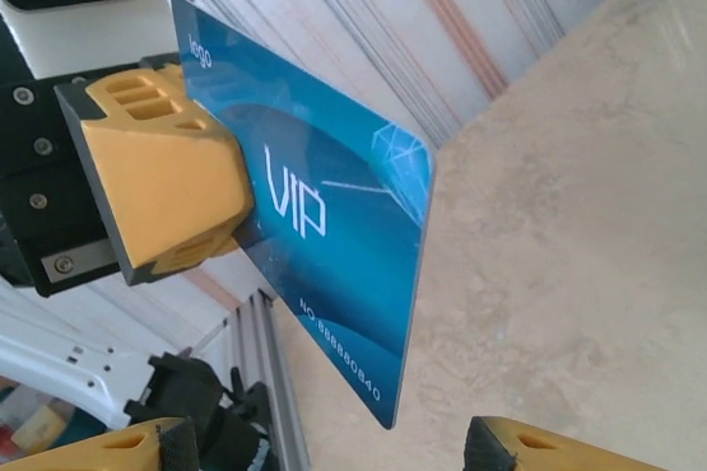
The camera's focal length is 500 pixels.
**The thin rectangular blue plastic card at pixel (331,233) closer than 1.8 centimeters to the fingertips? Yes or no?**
no

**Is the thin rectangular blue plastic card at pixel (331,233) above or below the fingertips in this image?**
above

